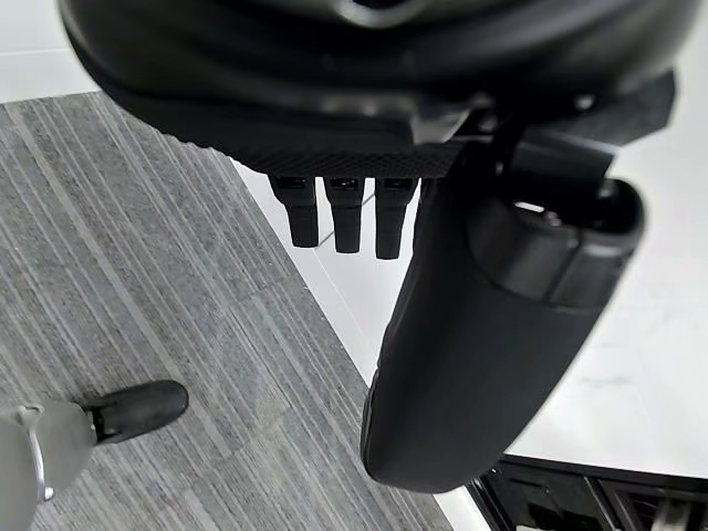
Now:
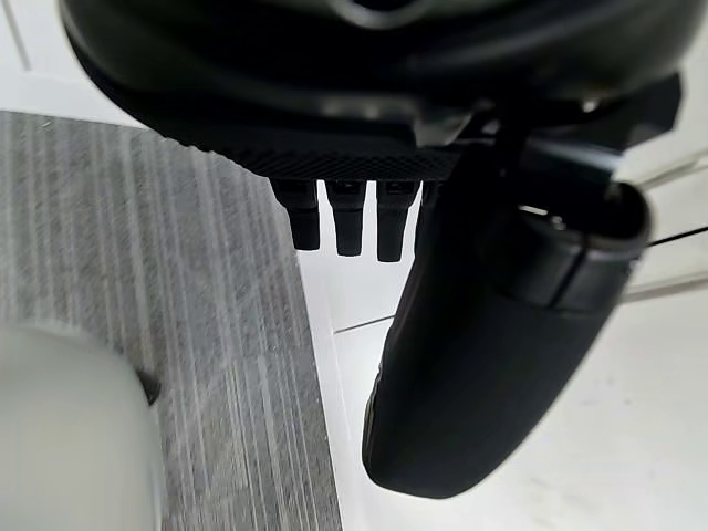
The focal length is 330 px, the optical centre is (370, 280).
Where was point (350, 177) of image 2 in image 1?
on the gripper
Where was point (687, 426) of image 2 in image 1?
[642, 154]
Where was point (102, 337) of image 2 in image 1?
[92, 324]
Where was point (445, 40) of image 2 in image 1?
on the gripper
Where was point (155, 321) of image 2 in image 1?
[137, 293]
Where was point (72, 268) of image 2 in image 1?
[27, 267]
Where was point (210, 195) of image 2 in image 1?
[134, 152]
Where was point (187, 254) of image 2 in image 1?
[138, 220]
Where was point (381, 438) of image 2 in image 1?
on the gripper
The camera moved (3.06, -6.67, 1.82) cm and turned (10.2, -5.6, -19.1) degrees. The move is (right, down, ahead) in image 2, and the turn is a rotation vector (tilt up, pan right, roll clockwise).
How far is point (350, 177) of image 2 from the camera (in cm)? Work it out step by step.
Match in image 1: it moves with the camera, so can't triangulate
Depth by eye ≈ 7.9 cm
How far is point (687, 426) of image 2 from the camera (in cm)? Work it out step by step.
Match in image 1: (642, 154)
Lens distortion: small
Corrected for the turn = (642, 154) rotated by (-10.2, 5.6, 19.1) degrees = (711, 314)
Shift in y = 314 − 426 = -112 px
Pixels from centre = 314 − 280 = 34 px
Depth = (focal length × move down − pixels from centre × move ahead) / shift = (330 × (-6.67) − 34 × 1.82) / (-112) = (-2201.1 − 61.88) / (-112) = -2262.98 / (-112) = 20.2 cm
